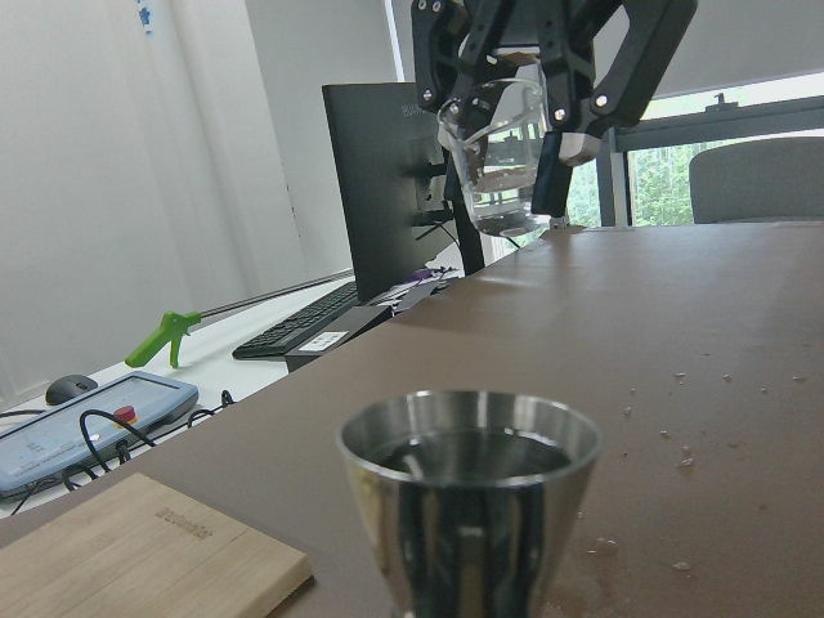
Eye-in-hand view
The cup seen at (496,128) — real length? Roughly is fine. Spell it out.
seven centimetres
The cup seen at (496,128): how wide? Roughly is fine. Spell it out.
four centimetres
